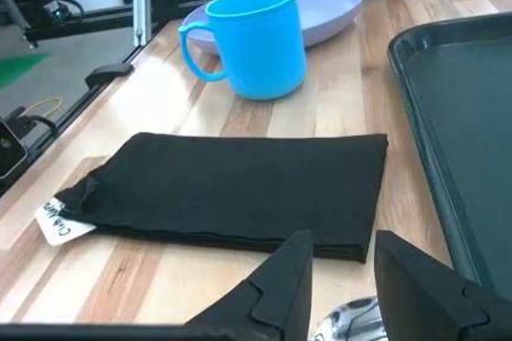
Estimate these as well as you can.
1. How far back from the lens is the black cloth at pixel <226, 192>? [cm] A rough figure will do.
29
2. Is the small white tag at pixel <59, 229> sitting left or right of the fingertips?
left
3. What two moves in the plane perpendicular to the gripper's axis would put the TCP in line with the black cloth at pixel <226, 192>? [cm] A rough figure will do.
left 7, down 6
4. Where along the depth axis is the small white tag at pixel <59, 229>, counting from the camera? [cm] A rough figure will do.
28
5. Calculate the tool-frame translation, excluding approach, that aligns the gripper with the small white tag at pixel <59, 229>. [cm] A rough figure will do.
left 18, down 8
